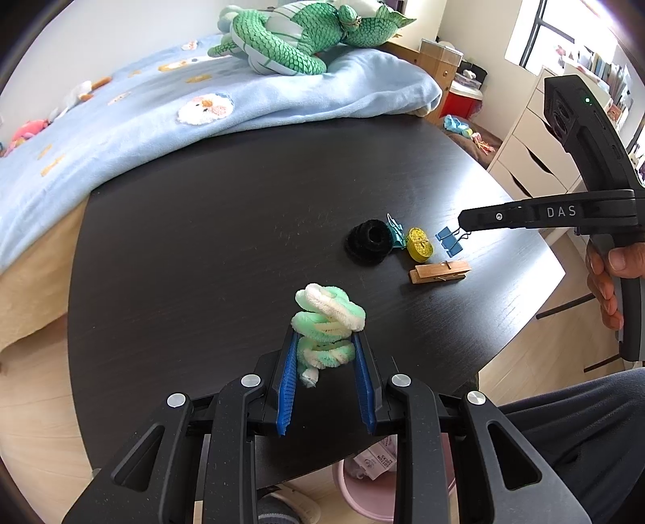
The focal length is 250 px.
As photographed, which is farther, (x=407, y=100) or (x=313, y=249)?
(x=407, y=100)

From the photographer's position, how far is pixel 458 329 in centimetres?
18.2

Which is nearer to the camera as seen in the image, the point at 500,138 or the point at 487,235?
the point at 487,235

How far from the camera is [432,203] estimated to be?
0.836 ft

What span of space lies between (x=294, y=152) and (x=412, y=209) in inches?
6.14

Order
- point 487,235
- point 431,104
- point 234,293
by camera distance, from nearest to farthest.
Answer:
1. point 234,293
2. point 487,235
3. point 431,104

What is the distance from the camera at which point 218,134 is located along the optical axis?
0.939ft

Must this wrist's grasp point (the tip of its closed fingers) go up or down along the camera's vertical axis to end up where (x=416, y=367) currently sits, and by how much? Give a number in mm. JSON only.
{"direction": "down", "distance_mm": 34}

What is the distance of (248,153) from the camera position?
272 mm

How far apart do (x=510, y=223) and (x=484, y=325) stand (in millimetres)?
95

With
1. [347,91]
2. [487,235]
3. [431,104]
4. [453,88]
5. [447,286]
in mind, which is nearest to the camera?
[447,286]

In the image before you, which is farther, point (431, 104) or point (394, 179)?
point (431, 104)

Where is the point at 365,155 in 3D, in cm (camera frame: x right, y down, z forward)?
(5.2, -15.0, 28.8)

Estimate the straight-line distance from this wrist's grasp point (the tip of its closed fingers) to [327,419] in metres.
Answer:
0.062

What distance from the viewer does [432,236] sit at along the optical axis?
0.229 metres

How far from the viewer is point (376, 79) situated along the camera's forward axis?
1.136 feet

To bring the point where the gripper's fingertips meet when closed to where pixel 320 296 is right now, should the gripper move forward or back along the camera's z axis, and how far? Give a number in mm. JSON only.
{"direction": "back", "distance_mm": 28}

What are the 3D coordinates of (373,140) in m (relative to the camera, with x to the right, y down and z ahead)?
(0.069, -0.187, 0.310)

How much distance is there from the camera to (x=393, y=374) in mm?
81

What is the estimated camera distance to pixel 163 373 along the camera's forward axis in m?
0.143

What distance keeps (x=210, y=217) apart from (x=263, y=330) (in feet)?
0.407

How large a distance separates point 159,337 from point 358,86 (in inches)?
17.64

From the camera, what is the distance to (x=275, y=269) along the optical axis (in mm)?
195

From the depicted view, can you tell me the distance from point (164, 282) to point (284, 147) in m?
0.214

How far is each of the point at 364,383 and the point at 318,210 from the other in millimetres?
180

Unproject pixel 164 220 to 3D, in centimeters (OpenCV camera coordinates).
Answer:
(-16.3, -5.4, 21.0)

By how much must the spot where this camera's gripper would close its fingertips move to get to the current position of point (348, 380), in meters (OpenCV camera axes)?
(0.016, 0.038, 0.027)
